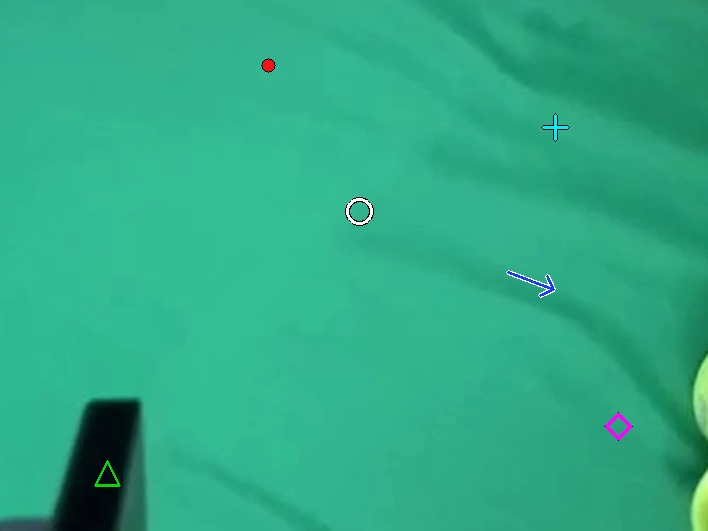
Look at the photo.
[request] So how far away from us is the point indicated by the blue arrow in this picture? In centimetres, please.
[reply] ~63.1cm
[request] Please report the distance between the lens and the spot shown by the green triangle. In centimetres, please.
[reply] ~13.3cm
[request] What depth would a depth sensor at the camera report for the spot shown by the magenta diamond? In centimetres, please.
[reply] ~65.5cm
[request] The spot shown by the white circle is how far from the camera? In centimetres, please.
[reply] ~61.2cm
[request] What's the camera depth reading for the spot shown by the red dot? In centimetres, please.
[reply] ~58.9cm
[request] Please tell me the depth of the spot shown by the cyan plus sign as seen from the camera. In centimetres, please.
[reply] ~60.8cm
